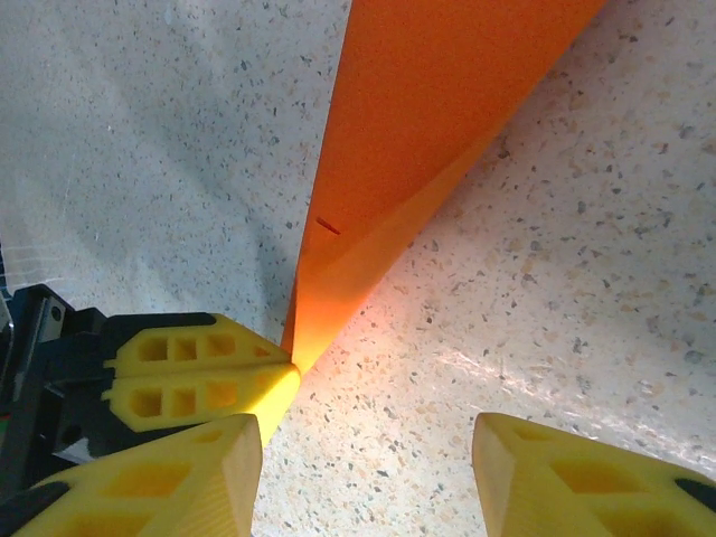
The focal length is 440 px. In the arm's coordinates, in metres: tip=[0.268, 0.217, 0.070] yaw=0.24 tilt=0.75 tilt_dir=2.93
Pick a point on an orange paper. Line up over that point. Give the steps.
Orange paper: at (431, 133)
Spot straight below the gripper: (489, 357)
Error right in the image ~ -0.013 m
Error up in the image ~ 0.068 m
Image right, in the arm's axes = (cos(yaw), sin(yaw)) = (cos(0.24), sin(0.24)) = (0.971, 0.238)
Image up, in the arm's axes = (-sin(yaw), cos(yaw)) = (-0.238, 0.971)
Move = error right * image right + error up * image up = -0.013 * (0.971, 0.238) + 0.068 * (-0.238, 0.971) = (-0.029, 0.063) m
New position = tip + move = (0.268, 0.217) + (-0.029, 0.063) = (0.239, 0.280) m
Length of the move = sqrt((-0.029)**2 + 0.063**2) = 0.069 m
Lined up before the move (within 0.02 m)? 0.069 >= 0.02, so no
